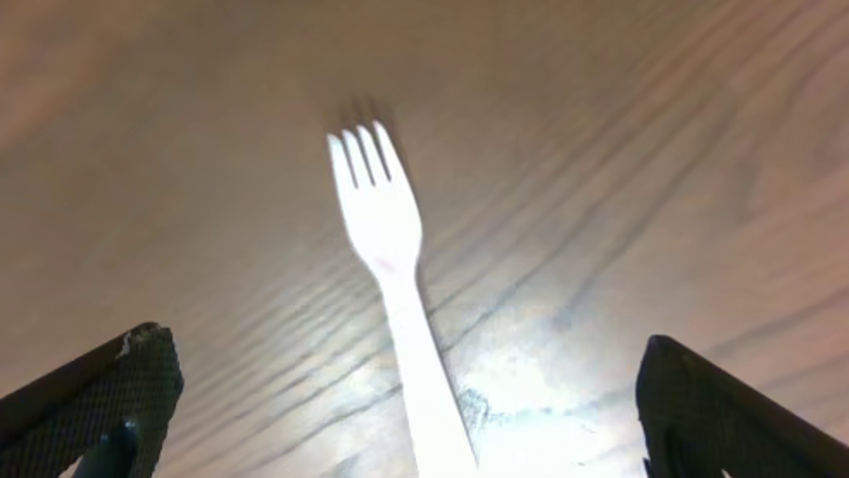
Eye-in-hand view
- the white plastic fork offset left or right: 8 mm to the left
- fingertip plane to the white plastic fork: 102 mm
